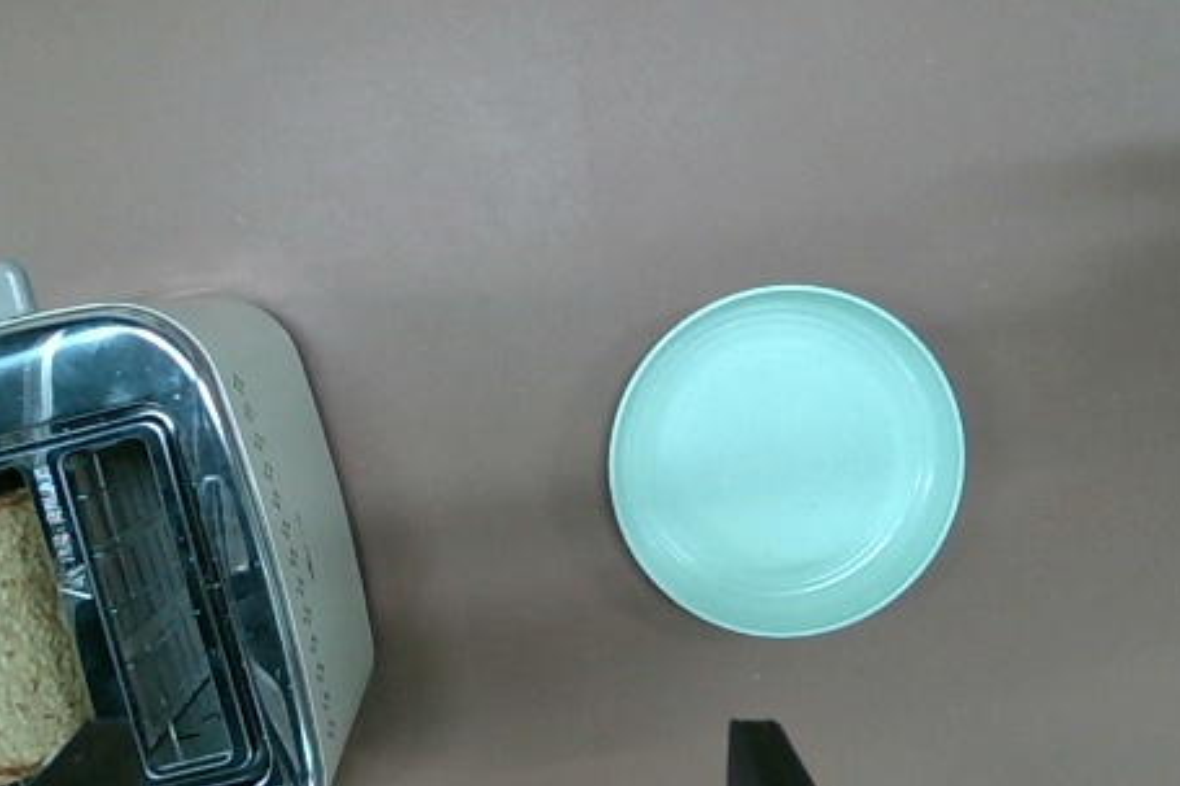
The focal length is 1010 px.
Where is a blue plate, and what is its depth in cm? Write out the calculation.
Pixel: (787, 434)
Edge pixels: (610, 461), (963, 461)
Size in pixels = 963 − 610 = 353 px
True size ≈ 19.8 cm
Distance = focal length × true size / size in pixels = 1010 × 19.8 / 353 = 56.7 cm
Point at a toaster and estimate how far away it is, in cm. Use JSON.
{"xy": [159, 429], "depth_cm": 39.8}
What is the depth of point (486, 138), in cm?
56.8
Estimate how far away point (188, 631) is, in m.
0.45
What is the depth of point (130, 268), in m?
0.58
